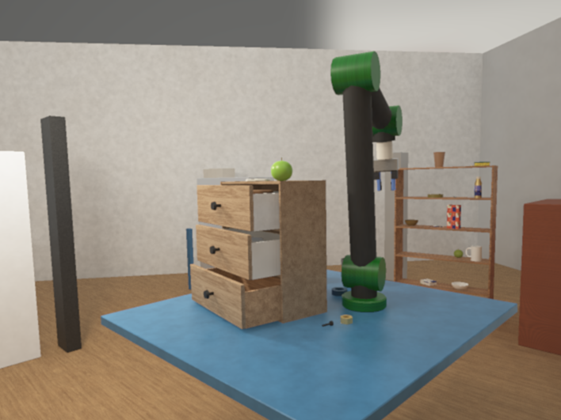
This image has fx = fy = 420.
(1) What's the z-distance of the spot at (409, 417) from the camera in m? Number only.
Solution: 1.821
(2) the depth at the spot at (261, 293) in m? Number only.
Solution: 1.173
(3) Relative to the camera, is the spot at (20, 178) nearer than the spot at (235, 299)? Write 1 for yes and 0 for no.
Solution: 0
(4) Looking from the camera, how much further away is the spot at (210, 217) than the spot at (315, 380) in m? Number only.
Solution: 0.486
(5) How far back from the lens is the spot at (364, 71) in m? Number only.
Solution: 1.160
